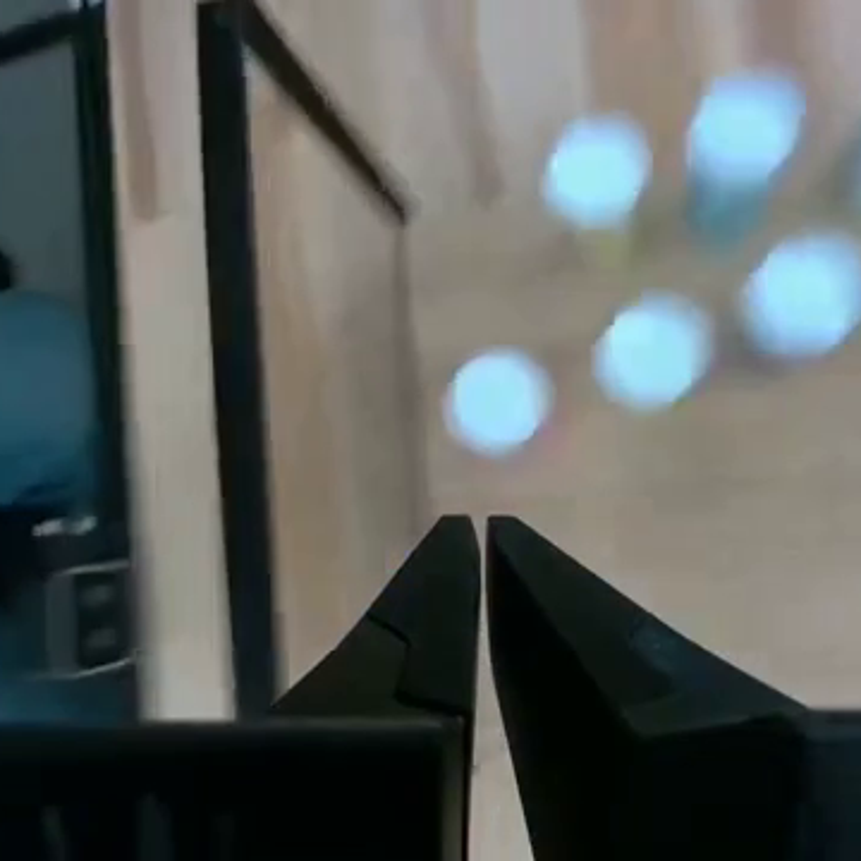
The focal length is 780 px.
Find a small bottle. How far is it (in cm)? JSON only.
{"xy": [745, 127], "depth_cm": 20.0}
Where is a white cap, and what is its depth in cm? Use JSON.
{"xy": [802, 300], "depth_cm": 19.2}
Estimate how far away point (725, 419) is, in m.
0.25
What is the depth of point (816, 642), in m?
0.24
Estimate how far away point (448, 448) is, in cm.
27.6
